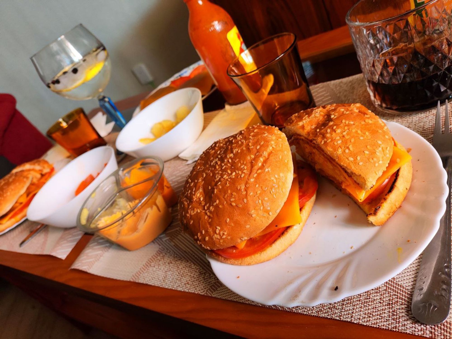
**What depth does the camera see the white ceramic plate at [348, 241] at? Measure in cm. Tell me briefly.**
I'd estimate 32.1 centimetres.

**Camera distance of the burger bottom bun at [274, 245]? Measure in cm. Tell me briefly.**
33.8 centimetres.

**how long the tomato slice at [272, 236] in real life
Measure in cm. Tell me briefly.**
It's 9.8 centimetres long.

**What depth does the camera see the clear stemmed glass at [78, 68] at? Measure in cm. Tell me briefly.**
Maybe 59.9 centimetres.

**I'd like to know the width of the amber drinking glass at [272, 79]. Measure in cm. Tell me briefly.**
8.7 centimetres or so.

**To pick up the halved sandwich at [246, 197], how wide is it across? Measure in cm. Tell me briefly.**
11.2 centimetres

